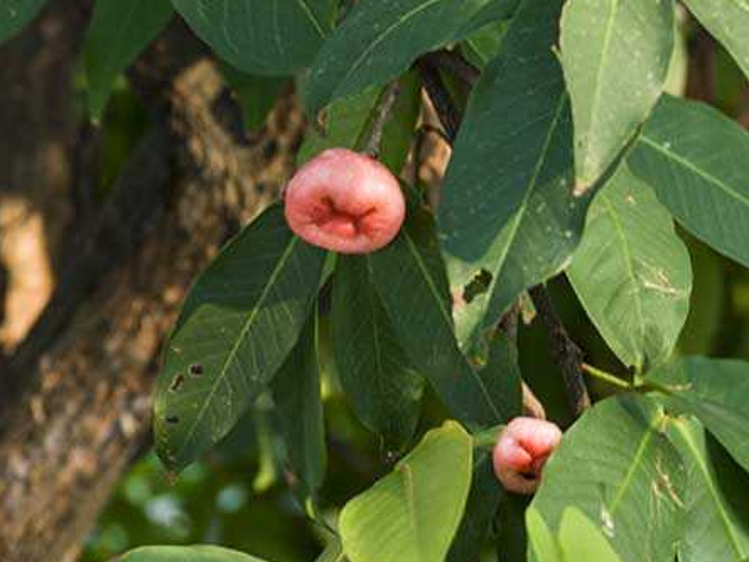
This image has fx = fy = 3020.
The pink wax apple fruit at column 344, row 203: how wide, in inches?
2.0 in
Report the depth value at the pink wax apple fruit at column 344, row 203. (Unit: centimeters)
130.4 cm
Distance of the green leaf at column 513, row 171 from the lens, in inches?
49.0 in
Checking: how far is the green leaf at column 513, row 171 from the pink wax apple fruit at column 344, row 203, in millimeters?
94 mm
